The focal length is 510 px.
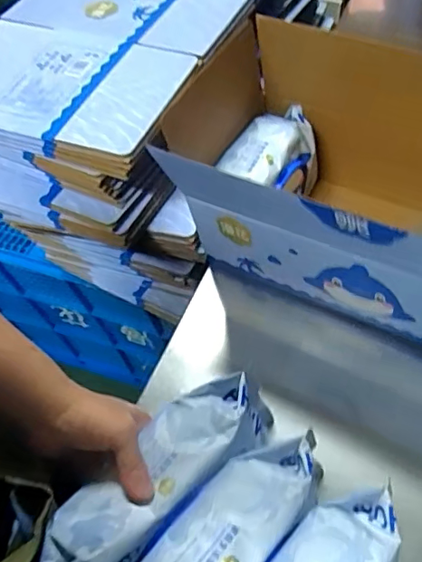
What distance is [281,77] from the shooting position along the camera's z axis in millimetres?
627

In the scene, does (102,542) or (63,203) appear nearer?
(102,542)

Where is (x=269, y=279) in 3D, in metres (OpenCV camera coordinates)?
(0.075, 0.001, 0.611)

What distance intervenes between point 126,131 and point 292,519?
17.56 inches

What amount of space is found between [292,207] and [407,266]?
117 mm

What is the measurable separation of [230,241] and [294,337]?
0.589 ft

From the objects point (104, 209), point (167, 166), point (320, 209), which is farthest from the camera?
point (104, 209)

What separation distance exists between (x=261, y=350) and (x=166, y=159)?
35.0 cm

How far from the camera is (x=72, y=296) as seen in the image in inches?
46.64

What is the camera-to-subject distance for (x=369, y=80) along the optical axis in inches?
22.25

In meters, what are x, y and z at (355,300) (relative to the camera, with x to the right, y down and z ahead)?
(0.161, 0.023, 0.540)

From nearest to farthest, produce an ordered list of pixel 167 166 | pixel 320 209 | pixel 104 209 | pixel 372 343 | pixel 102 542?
pixel 102 542
pixel 320 209
pixel 167 166
pixel 372 343
pixel 104 209

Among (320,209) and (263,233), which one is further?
(263,233)

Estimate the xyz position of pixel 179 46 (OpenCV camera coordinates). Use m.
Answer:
(-0.029, -0.289, 0.687)

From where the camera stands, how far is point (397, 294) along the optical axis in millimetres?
486

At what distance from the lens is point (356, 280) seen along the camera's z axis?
1.671 feet

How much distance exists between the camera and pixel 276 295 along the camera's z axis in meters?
0.631

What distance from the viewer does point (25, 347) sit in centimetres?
40.4

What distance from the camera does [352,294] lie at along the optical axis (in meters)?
0.535

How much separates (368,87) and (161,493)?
0.472 m

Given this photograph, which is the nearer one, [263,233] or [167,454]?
[167,454]

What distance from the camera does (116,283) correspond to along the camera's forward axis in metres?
0.955

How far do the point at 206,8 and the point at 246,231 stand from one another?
0.366m
